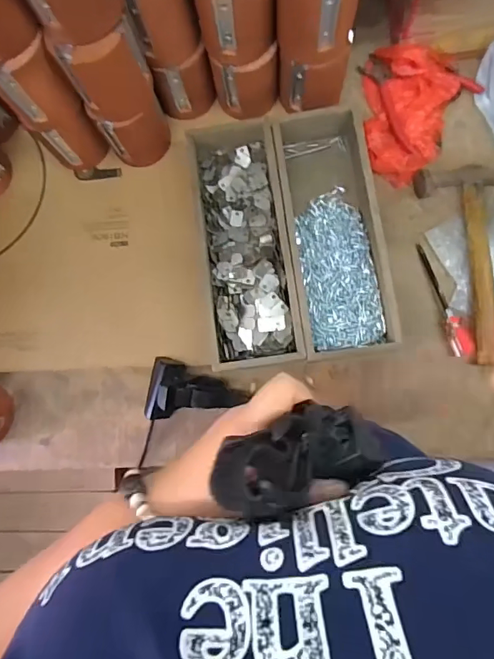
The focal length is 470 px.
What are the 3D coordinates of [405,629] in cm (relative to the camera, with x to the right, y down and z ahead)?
(5.3, 10.1, 16.9)

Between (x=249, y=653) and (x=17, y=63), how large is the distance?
1.581 feet

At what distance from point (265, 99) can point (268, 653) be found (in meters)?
0.564

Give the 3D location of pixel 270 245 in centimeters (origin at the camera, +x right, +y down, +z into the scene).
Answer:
(2.7, -9.9, 55.6)

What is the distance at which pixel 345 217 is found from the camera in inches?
22.29

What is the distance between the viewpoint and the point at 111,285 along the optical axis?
0.594 meters

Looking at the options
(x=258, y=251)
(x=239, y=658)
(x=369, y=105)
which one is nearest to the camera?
(x=239, y=658)

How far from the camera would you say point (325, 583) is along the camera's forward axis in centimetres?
18.8

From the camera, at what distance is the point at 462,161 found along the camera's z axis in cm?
59.1

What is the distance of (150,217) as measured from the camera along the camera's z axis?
0.590 metres

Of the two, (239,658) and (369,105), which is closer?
(239,658)

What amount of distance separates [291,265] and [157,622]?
39.4cm

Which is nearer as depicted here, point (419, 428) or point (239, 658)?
point (239, 658)

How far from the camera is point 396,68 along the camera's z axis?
0.586 m

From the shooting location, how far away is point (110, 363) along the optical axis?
1.912 feet

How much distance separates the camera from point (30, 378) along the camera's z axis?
58.2 cm

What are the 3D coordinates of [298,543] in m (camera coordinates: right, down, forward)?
(0.021, 0.088, 0.204)

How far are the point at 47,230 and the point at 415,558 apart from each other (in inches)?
22.14

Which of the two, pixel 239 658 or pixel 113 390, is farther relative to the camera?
pixel 113 390

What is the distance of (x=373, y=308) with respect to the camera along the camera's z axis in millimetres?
539

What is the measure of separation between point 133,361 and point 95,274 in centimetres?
12.3

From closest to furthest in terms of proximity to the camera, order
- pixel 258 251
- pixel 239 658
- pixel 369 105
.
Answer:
pixel 239 658 → pixel 258 251 → pixel 369 105

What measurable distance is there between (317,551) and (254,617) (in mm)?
36
